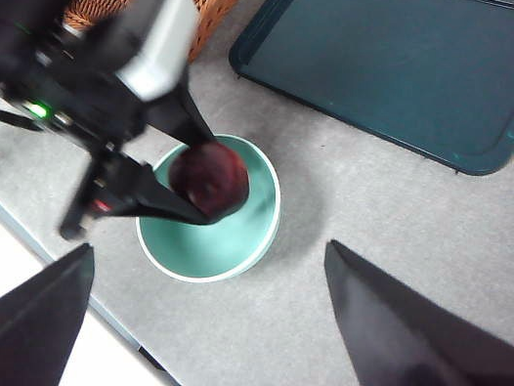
Where's the dark green tray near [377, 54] relative to the claw, left or right?
I'm going with right.
how far to the bowl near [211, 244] from the fingertips
Use metres.
My estimate: 0.265 meters.
From fingertips to the plum, what's the distance? Use metres.
Close to 0.154 meters.
Suppose you drive the end effector forward by 0.2 meters. Would you still come up short of the dark green tray? Answer yes or no.
yes
What's the gripper-frame vertical offset between the gripper's line and the dark green tray? Use metres.
Around 0.008 meters up, I think.
